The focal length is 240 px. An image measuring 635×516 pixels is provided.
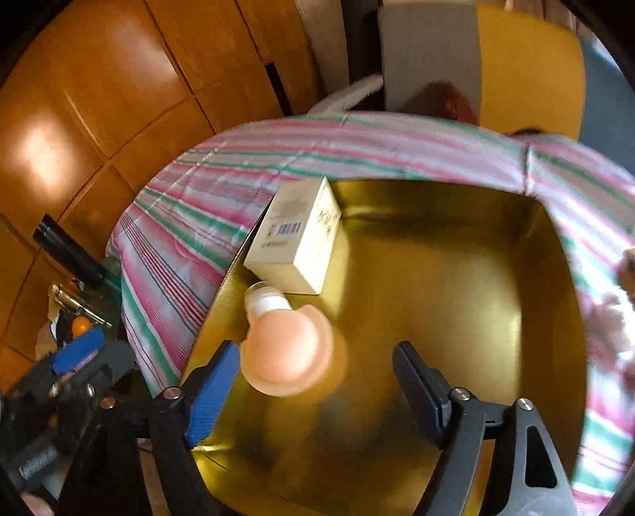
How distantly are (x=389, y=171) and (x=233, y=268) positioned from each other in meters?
0.24

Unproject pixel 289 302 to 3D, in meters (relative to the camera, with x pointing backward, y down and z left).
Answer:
(-0.222, 0.023, 0.025)

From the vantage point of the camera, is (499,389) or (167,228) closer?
(499,389)

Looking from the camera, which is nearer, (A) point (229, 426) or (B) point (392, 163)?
(A) point (229, 426)

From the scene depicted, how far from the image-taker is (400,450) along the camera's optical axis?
13.4cm

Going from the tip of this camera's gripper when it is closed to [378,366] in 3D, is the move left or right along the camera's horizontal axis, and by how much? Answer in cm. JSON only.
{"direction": "right", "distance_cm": 4.7}

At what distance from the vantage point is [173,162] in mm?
639

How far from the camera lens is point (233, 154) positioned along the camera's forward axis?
488 millimetres

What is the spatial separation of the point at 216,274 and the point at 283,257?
13.4cm

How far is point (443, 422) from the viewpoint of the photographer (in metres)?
0.06

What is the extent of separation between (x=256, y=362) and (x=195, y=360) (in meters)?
0.05

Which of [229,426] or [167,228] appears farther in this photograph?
[167,228]

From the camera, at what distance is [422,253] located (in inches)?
8.49

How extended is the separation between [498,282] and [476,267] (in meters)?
0.03

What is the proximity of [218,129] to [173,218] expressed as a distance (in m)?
0.64

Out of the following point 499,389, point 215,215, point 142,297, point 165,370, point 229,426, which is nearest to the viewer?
point 499,389

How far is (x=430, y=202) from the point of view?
0.700 feet

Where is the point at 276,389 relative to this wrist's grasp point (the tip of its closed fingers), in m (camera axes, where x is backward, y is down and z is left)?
(-0.030, 0.043, 0.029)

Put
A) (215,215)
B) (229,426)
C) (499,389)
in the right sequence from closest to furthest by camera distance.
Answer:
(499,389)
(229,426)
(215,215)

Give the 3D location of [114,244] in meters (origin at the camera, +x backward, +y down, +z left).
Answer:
(-0.436, -0.079, 0.489)

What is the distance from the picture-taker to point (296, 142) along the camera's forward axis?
1.386 ft

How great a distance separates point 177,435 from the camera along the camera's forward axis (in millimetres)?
51

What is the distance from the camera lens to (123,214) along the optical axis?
563mm

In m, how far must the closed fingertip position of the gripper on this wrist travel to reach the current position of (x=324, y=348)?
0.04

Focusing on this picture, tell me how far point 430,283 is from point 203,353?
19.7cm

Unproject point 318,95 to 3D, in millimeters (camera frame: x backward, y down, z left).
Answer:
(-1092, -1022, -10)

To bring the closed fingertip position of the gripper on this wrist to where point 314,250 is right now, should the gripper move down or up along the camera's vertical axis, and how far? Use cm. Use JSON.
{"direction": "up", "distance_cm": 6.0}
